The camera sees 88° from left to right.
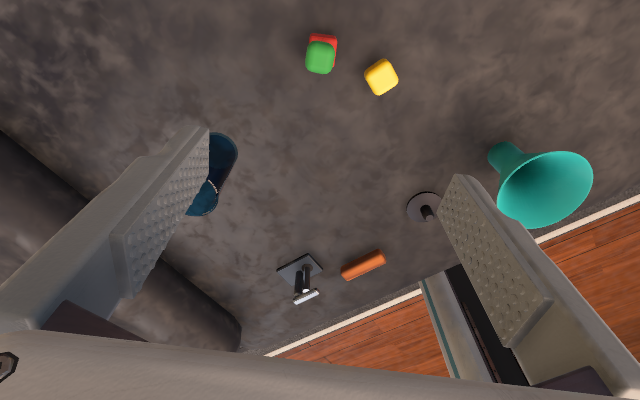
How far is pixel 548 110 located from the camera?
47.9cm

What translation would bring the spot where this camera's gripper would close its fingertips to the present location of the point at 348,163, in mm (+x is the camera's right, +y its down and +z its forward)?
(40, -46, 378)

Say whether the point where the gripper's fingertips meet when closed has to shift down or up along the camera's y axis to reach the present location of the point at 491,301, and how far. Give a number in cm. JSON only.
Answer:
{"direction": "down", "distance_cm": 4.4}

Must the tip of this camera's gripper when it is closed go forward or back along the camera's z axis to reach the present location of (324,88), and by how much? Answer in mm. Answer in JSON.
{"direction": "forward", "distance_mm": 315}

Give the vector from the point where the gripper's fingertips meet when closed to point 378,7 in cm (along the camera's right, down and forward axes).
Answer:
(6.7, -22.5, 26.3)

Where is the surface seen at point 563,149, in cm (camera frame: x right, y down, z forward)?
(37.4, -7.8, 51.2)

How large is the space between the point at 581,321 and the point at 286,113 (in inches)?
17.41

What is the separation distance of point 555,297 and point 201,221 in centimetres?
56.4

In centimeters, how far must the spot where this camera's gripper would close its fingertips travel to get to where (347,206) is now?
42.4

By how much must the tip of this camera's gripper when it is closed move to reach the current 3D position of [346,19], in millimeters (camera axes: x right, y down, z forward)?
(28, -214, 270)

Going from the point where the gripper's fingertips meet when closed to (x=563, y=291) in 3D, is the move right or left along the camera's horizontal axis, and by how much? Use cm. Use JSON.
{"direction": "right", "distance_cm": 6.0}

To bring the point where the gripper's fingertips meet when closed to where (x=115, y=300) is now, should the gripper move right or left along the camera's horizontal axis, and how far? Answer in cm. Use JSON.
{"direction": "left", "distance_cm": 5.7}

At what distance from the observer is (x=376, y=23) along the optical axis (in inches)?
16.47

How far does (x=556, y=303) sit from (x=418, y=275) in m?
0.605

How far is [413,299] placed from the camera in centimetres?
186.8

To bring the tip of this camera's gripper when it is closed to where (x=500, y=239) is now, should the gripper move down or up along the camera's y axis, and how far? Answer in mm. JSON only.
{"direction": "down", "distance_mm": 24}

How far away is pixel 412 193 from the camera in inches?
21.79

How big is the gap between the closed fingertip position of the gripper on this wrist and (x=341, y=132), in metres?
0.362

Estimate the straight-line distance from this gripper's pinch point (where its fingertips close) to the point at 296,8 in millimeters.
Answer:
348

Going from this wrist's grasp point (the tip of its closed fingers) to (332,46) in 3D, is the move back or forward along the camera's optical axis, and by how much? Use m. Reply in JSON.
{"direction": "forward", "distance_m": 0.237}
